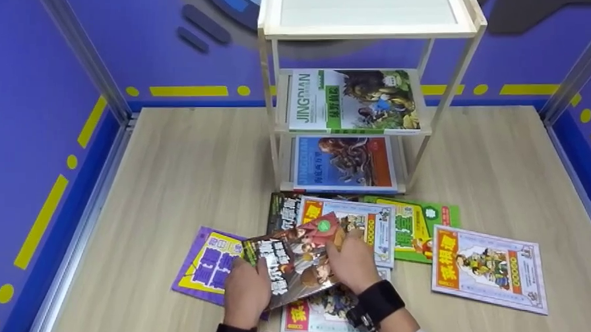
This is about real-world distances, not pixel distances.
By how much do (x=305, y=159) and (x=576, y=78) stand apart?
69.2 centimetres

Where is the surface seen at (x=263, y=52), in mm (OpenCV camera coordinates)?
(-46, -165, 515)

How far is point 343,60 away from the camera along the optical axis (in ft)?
2.845

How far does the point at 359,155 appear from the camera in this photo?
849 mm

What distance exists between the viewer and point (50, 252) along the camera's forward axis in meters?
0.778

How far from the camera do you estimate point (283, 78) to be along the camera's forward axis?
0.743m

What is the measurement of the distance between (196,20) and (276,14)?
0.379m

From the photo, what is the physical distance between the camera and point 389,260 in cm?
70.7

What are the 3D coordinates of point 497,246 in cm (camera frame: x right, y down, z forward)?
(42.2, 16.8, 72.0)

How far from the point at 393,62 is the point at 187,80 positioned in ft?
1.783

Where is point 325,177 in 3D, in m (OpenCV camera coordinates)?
(0.070, 0.027, 0.812)

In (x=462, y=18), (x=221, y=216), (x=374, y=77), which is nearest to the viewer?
(x=462, y=18)

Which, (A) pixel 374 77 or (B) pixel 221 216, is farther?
(B) pixel 221 216

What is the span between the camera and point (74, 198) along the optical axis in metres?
0.851

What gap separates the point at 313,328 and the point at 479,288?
33.1 centimetres

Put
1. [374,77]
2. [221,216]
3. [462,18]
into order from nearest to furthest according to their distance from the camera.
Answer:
[462,18] < [374,77] < [221,216]

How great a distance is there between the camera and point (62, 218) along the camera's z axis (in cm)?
81.3

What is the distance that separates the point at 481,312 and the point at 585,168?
0.502 metres

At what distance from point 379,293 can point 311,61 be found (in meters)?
0.574

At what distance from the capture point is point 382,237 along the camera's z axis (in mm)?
734

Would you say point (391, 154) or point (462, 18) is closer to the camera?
point (462, 18)

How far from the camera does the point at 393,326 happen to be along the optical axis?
0.532 metres
